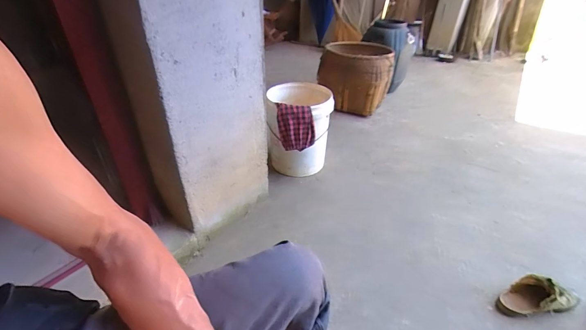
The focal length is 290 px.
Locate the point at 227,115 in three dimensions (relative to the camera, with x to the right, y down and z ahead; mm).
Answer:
(-206, -156, 916)

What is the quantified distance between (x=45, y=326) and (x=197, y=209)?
623 mm

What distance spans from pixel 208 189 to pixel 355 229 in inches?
22.33

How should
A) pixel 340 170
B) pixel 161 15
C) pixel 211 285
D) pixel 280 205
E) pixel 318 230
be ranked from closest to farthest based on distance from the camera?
pixel 211 285 < pixel 161 15 < pixel 318 230 < pixel 280 205 < pixel 340 170

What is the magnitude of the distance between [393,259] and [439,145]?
36.93 inches

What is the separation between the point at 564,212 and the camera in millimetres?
1302

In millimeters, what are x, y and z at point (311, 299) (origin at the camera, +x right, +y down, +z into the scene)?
(26, 184, 401)

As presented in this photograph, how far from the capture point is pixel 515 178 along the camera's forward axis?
149.7 cm

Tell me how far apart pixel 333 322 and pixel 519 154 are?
152.5 cm

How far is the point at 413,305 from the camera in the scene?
86.7 cm

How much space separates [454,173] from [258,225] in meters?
1.01

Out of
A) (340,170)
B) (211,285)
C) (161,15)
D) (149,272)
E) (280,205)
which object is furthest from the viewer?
(340,170)

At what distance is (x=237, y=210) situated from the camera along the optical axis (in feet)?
3.71

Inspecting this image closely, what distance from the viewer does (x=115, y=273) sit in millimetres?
338

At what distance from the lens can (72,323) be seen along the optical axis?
13.55 inches

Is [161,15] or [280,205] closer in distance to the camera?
[161,15]

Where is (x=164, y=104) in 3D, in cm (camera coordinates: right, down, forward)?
(-32.1, -15.2, 73.2)

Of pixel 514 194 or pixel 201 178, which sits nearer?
pixel 201 178

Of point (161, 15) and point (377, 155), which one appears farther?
point (377, 155)

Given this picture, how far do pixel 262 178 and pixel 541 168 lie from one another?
1.51 metres

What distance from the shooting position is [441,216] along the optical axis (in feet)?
3.88

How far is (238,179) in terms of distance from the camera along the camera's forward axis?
43.08 inches

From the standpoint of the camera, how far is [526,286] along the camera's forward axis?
887 millimetres
